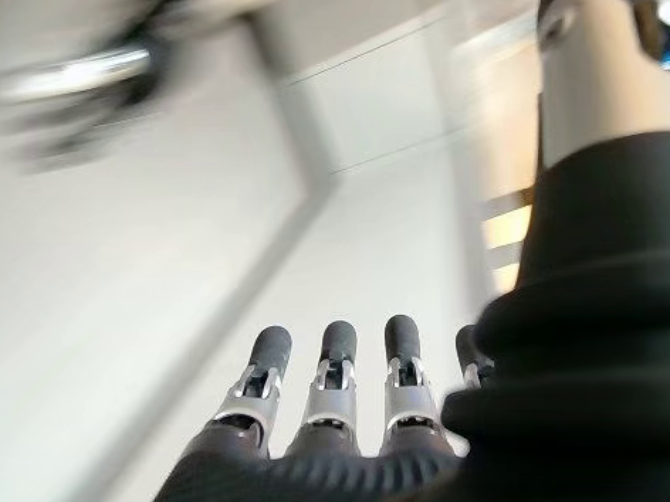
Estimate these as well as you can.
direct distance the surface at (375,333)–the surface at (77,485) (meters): 0.539
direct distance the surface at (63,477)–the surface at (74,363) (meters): 0.179
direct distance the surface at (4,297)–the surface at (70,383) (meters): 0.180
